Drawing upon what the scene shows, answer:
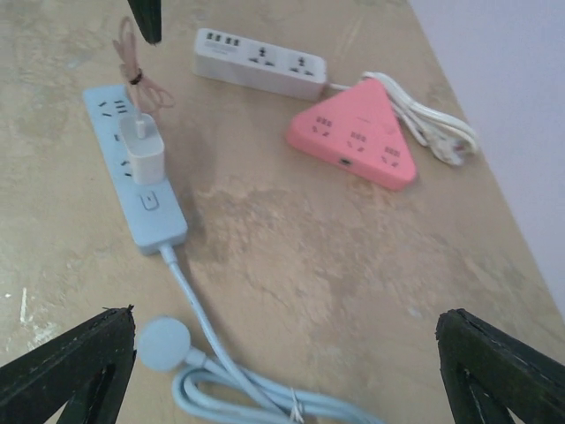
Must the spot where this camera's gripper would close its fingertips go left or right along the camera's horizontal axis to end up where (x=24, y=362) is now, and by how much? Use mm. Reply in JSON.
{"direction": "left", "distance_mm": 50}

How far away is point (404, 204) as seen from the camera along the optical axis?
15.82 inches

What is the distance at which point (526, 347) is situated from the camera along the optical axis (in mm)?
70

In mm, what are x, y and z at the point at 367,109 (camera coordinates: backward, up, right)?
(-399, 116, 98)

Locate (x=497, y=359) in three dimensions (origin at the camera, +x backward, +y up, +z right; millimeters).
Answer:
(-68, -30, 43)

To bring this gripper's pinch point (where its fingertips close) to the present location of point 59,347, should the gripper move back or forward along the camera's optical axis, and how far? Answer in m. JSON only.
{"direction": "back", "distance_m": 0.025}

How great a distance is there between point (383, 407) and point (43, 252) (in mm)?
310

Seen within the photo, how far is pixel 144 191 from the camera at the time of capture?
0.295 meters

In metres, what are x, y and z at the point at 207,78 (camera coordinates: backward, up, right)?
(-0.412, 0.158, -0.089)

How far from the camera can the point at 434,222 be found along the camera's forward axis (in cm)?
40.2

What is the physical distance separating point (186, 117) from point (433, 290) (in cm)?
32.0

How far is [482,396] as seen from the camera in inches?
3.16

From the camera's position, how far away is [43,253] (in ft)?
0.910

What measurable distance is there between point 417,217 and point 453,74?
281mm

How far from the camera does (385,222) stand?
38.3cm

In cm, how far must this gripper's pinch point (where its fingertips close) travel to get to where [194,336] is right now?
20.8

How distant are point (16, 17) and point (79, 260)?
0.983 feet

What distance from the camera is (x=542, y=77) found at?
0.403m

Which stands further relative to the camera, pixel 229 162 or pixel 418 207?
pixel 418 207

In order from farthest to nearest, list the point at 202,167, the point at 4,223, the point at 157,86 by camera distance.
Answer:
1. the point at 157,86
2. the point at 202,167
3. the point at 4,223

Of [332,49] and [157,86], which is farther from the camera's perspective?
[332,49]

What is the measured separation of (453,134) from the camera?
0.424 m

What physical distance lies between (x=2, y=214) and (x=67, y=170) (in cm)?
6.2

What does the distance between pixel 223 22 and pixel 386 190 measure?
12.34 inches

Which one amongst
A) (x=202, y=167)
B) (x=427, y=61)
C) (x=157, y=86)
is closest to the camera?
(x=202, y=167)

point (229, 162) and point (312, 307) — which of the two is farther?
point (229, 162)

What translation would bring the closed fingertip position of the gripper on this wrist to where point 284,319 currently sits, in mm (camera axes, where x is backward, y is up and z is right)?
(-209, -63, 1)
